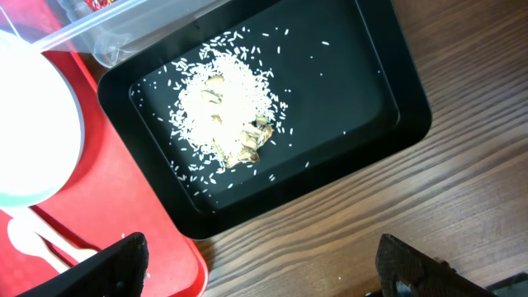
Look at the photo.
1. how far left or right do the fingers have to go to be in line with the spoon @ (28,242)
That's 27.9cm to the left.
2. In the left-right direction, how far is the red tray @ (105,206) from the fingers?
Should be 18.2cm to the left.
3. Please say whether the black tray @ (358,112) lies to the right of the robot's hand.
yep
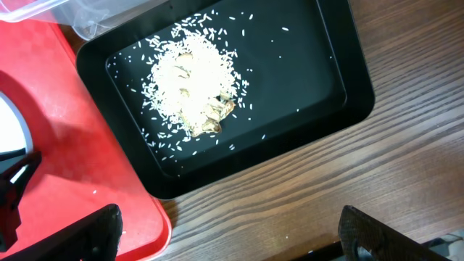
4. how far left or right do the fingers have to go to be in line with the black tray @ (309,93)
That's 9.3cm to the right.
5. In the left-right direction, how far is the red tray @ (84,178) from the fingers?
Should be 19.0cm to the left.
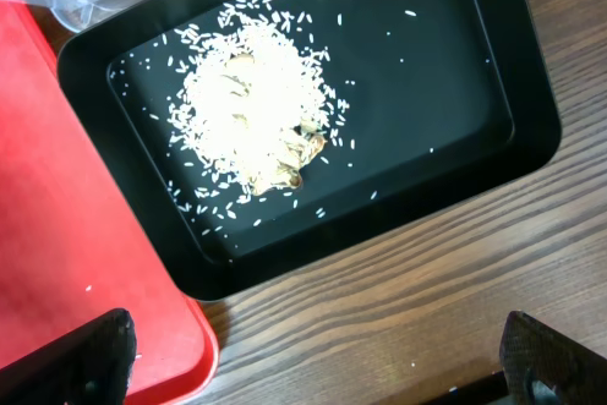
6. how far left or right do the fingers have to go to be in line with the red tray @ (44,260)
That's 21.0cm to the left.
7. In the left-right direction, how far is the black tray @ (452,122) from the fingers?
Should be 9.3cm to the right.
